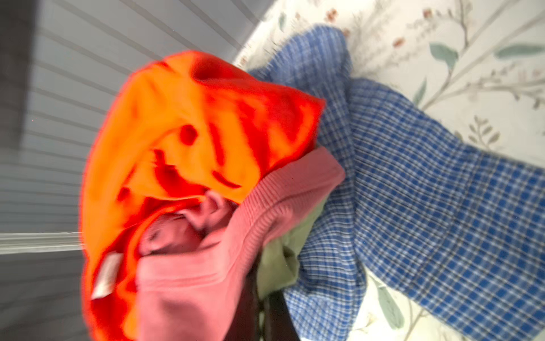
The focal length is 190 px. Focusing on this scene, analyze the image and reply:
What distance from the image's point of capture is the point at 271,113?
0.322ft

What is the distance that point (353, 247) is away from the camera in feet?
0.49

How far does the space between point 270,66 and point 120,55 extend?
34.0 cm

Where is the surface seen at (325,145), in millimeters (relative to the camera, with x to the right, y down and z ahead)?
(48, -15, 150)

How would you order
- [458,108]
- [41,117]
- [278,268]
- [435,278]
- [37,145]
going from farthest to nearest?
[37,145] > [41,117] > [458,108] > [435,278] > [278,268]

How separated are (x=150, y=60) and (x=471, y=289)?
0.51 meters

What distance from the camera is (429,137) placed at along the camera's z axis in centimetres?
13.5

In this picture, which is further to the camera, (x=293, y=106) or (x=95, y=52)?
(x=95, y=52)

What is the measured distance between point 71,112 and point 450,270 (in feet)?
2.02

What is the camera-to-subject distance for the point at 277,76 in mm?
179

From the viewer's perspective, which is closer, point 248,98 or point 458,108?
point 248,98

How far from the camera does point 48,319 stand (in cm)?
59.8

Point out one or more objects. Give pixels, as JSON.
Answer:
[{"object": "olive-green cloth", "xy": [280, 259]}]

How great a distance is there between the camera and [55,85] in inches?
14.10

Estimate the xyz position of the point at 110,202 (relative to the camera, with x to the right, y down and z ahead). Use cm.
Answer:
(-10.9, 2.4, 13.6)

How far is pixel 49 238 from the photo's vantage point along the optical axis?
0.68 meters

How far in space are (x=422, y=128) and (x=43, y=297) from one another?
104.6cm

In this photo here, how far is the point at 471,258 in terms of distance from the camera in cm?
10.9
